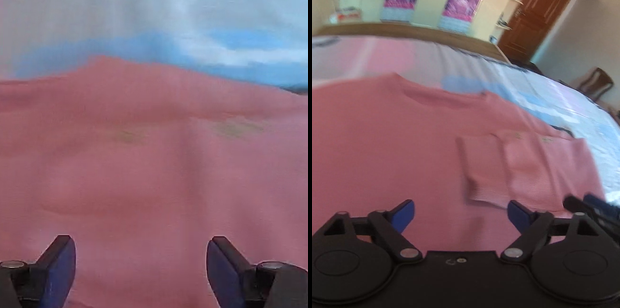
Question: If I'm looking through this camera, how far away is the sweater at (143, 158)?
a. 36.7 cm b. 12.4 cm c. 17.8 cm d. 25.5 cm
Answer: d

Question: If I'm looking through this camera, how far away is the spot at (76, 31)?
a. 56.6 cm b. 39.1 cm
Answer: b

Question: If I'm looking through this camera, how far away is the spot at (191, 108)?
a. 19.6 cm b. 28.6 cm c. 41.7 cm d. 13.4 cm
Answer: b

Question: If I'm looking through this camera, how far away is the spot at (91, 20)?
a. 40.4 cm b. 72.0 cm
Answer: a

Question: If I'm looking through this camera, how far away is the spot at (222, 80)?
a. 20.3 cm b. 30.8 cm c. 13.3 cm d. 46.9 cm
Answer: b

